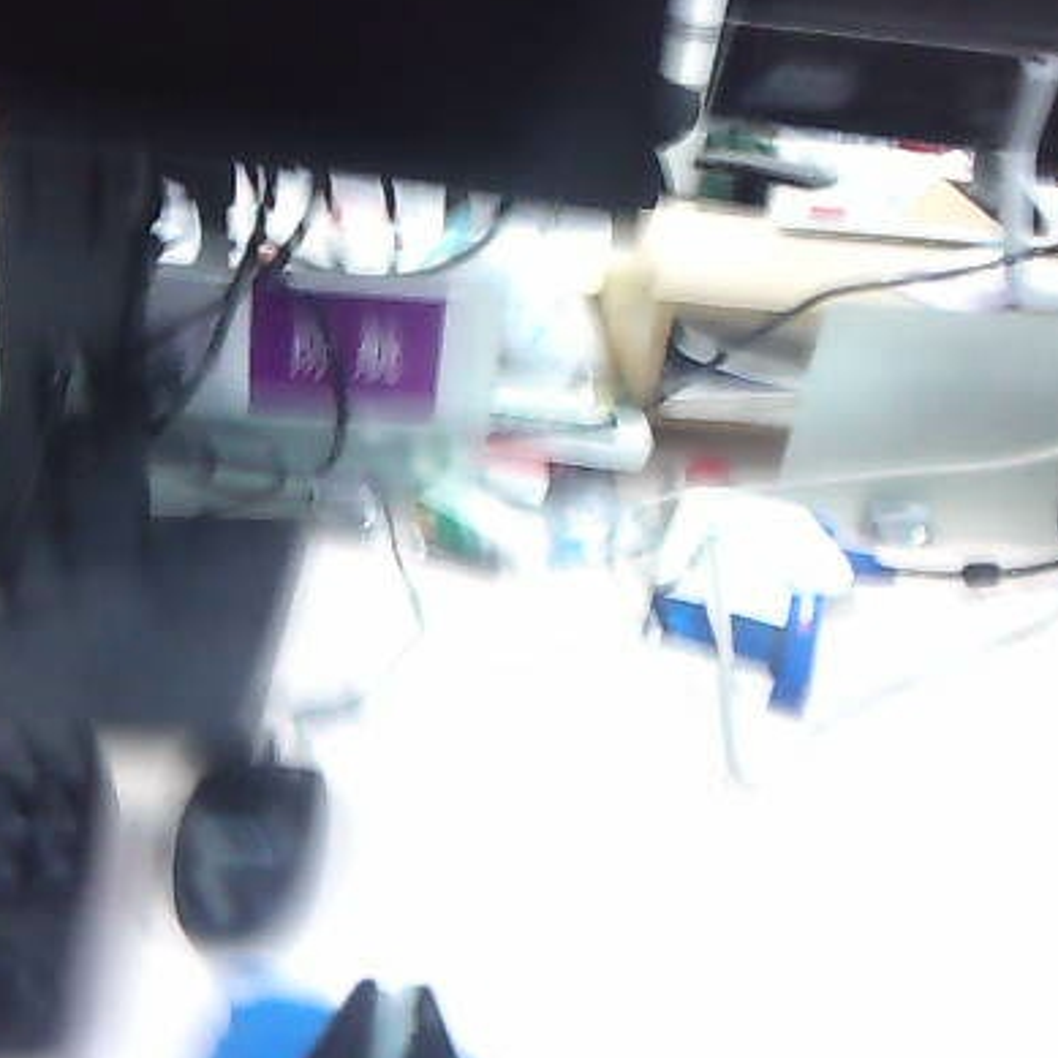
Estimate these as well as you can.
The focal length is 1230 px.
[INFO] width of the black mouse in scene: 5.5 cm.
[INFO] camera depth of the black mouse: 49.7 cm.
